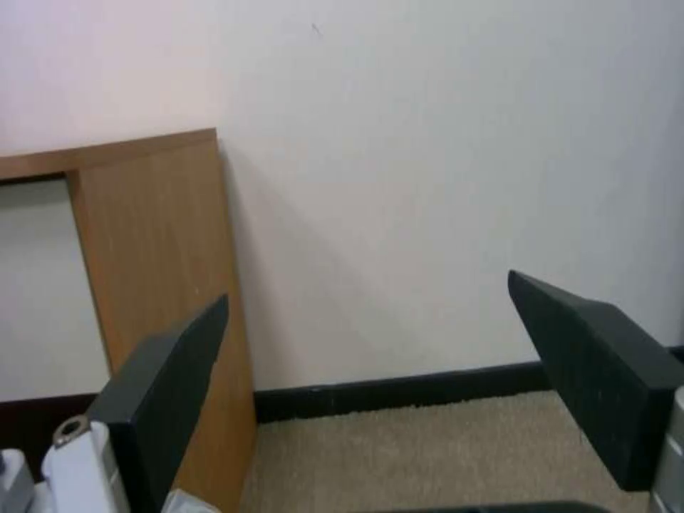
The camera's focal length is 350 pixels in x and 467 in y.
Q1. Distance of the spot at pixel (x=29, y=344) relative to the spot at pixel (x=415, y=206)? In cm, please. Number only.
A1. 53.4

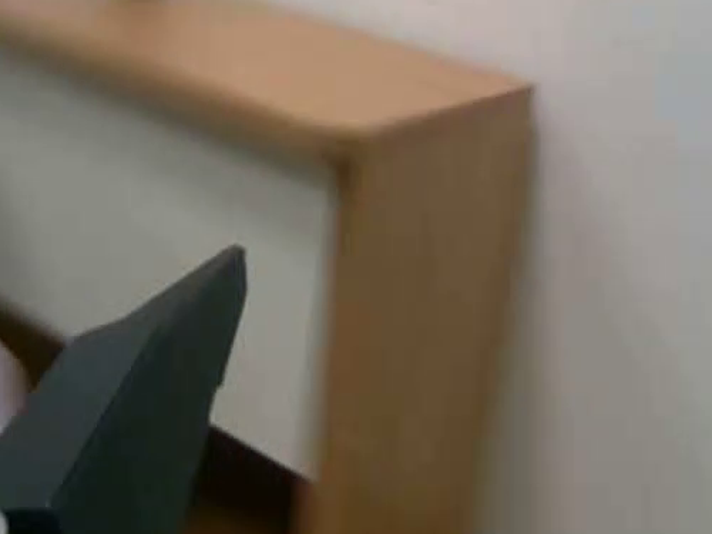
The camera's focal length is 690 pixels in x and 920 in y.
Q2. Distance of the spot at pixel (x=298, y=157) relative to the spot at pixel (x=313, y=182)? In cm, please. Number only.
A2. 1.4

